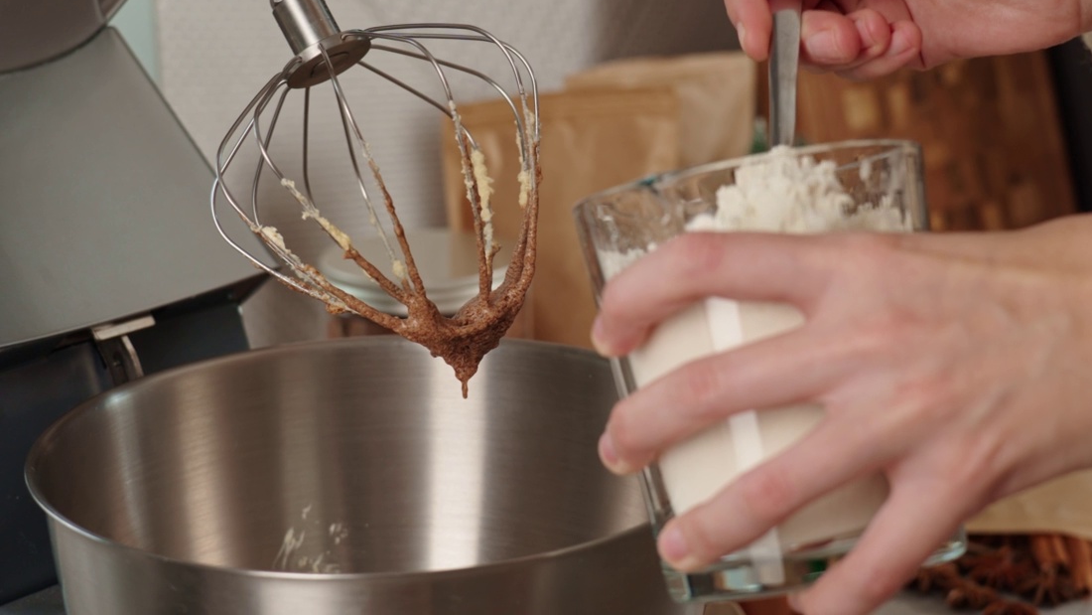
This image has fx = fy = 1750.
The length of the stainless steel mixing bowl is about 8.3 inches.
